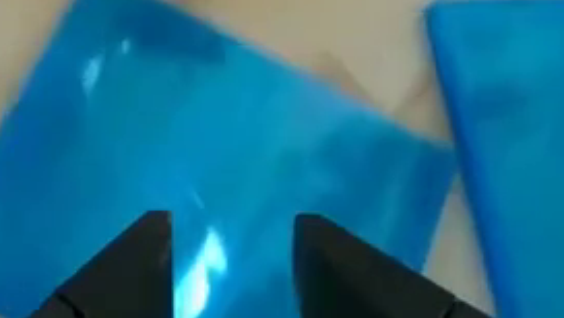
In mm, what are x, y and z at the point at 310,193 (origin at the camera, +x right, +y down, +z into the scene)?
(11, 14, 290)

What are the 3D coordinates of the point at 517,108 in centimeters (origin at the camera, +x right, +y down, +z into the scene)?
(10.9, -2.5, 33.6)

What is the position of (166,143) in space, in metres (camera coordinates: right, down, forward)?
(-0.048, -0.006, 0.269)

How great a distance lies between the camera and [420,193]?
1.014 ft

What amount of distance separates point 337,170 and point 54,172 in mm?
120

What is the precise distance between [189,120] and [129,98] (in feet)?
0.09

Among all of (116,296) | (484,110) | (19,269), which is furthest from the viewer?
(484,110)

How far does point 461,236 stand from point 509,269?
0.02 meters

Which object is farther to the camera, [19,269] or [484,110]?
[484,110]

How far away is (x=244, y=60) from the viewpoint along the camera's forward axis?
29.1cm

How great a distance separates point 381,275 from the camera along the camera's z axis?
8.6cm

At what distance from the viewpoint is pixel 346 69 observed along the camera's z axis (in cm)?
32.1

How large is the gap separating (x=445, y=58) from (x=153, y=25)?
0.14 meters

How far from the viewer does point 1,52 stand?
0.826 ft

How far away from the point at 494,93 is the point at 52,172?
0.21 meters

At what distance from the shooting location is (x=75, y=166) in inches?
9.93

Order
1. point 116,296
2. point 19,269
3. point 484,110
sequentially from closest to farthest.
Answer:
point 116,296 → point 19,269 → point 484,110

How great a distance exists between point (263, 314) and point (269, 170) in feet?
0.19

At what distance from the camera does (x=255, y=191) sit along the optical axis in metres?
0.28

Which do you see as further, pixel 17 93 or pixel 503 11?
pixel 503 11

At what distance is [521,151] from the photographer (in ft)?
1.08

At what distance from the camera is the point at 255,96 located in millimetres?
290

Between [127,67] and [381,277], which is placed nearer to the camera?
[381,277]
